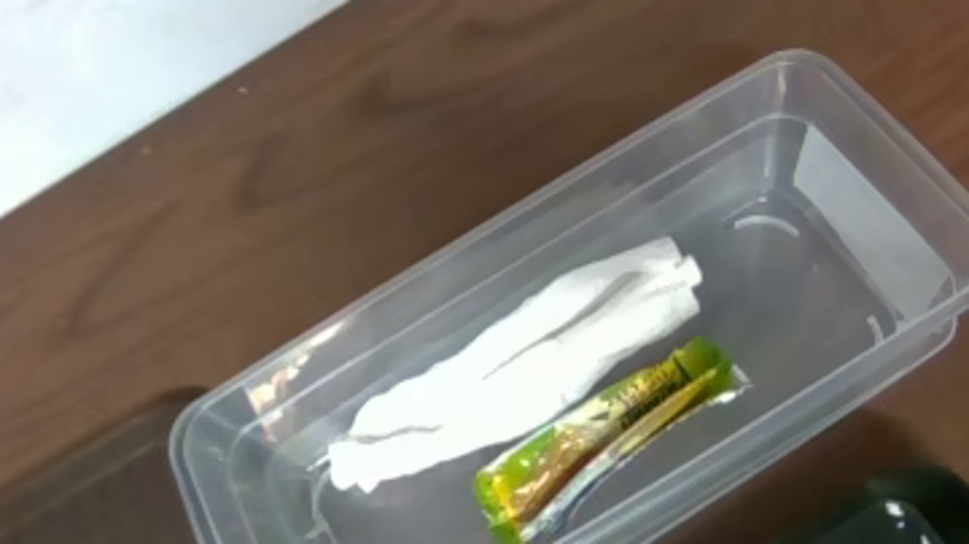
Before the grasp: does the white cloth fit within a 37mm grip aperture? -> No
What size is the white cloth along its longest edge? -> 198mm
